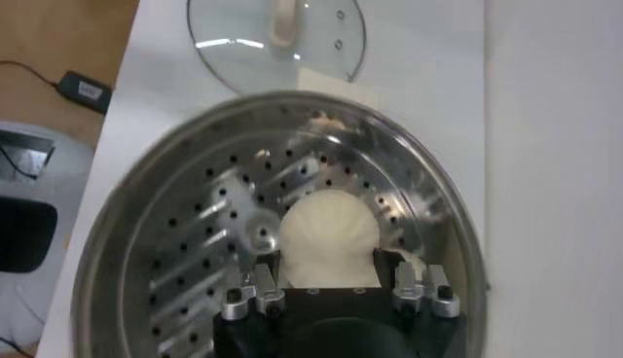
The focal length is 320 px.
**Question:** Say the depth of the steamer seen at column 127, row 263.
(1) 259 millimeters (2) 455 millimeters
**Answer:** 1

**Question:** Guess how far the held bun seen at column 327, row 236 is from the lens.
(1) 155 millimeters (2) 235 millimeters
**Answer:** 2

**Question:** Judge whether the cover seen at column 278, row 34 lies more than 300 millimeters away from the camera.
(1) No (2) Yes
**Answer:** 2

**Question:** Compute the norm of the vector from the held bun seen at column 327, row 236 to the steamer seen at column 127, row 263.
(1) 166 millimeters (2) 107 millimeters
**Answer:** 1

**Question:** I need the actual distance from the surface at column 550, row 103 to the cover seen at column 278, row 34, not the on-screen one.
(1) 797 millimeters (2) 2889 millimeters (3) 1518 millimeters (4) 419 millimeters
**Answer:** 4

